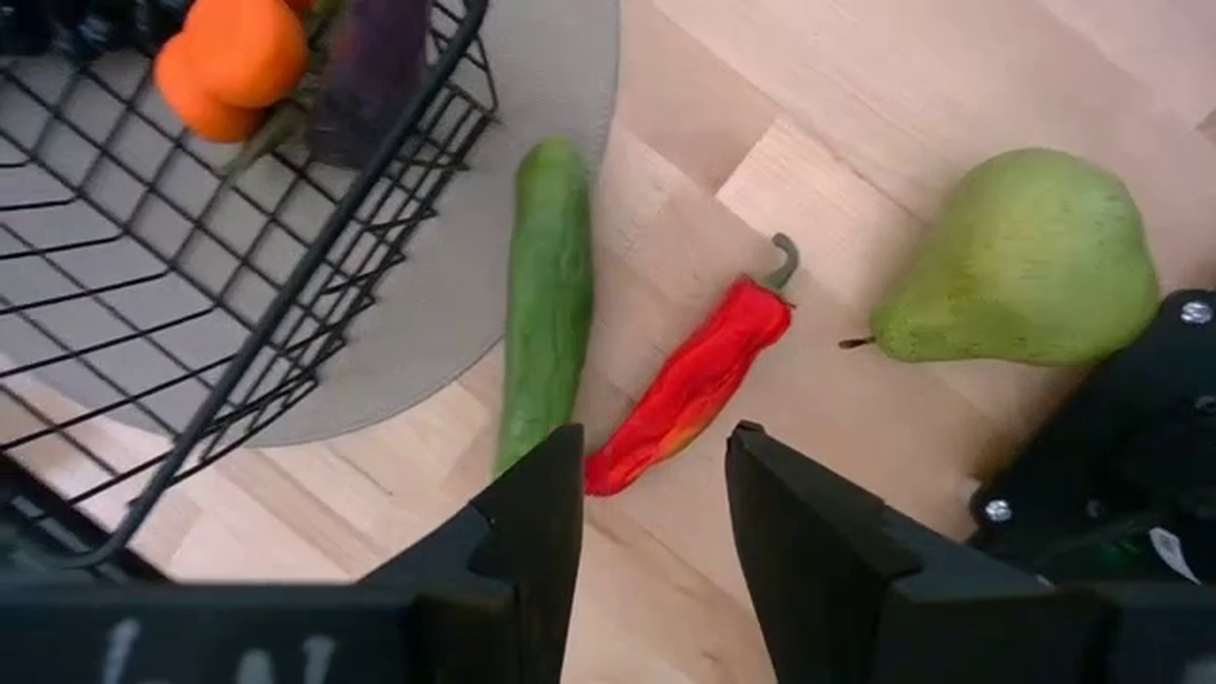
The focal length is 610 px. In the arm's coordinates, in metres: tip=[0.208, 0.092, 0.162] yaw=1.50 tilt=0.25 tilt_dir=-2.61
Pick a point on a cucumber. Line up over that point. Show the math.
Cucumber: at (546, 295)
Spot straight below the gripper: (691, 320)
Error right in the picture: about -0.059 m
Error up in the picture: about 0.014 m
Picture right, in the arm's axes = (cos(yaw), sin(yaw)) = (cos(1.50), sin(1.50)) = (0.071, 0.997)
Picture up, in the arm's axes = (-sin(yaw), cos(yaw)) = (-0.997, 0.071)
Move = error right * picture right + error up * picture up = -0.059 * (0.071, 0.997) + 0.014 * (-0.997, 0.071) = (-0.018, -0.058) m
Target = tip + move = (0.208, 0.092) + (-0.018, -0.058) = (0.190, 0.034) m
Distance to move = sqrt((-0.018)^2 + (-0.058)^2) = 0.061 m
Already lined up (within 0.02 m)? 0.061 >= 0.02, so no
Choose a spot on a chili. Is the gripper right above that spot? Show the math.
Chili: at (688, 386)
Spot straight below the gripper: (691, 320)
Error right in the picture: about 0.000 m
Error up in the picture: about -0.023 m
Picture right, in the arm's axes = (cos(yaw), sin(yaw)) = (cos(1.50), sin(1.50)) = (0.071, 0.997)
Picture up, in the arm's axes = (-sin(yaw), cos(yaw)) = (-0.997, 0.071)
Move = error right * picture right + error up * picture up = 0.000 * (0.071, 0.997) + (-0.023) * (-0.997, 0.071) = (0.023, -0.002) m
Target = tip + move = (0.208, 0.092) + (0.023, -0.002) = (0.231, 0.090) m
Distance to move = sqrt(0.023^2 + (-0.002)^2) = 0.023 m
Lined up (within 0.02 m)? 0.023 >= 0.02, so no
